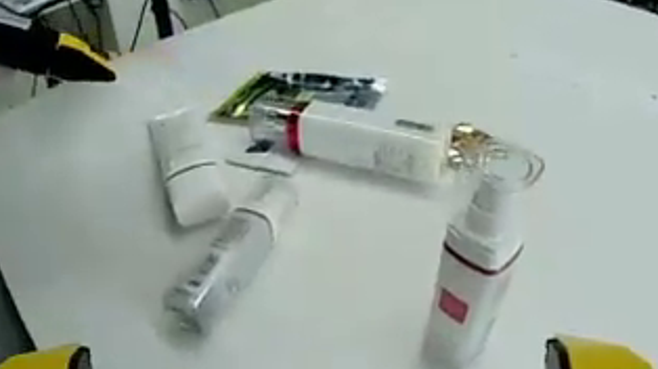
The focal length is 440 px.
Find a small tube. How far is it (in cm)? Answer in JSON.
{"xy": [248, 235], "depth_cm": 26.5}
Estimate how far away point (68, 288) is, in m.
0.264
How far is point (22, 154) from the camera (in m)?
0.421
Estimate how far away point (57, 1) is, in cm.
57.0
